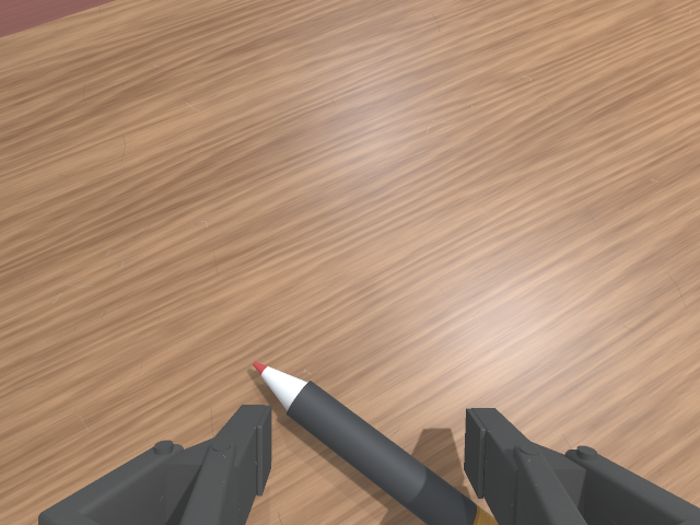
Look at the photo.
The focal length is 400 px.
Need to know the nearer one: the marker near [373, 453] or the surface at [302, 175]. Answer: marker near [373, 453]
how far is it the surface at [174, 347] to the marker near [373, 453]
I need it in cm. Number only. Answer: 9.3
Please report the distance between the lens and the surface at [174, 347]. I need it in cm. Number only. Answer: 16.9
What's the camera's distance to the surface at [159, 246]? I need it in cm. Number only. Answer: 18.7
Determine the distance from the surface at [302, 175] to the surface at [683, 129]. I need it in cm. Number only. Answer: 20.6
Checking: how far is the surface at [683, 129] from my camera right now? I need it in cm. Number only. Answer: 21.5
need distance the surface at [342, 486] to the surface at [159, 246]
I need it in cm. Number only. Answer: 13.2
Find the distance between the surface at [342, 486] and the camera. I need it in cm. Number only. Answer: 15.0
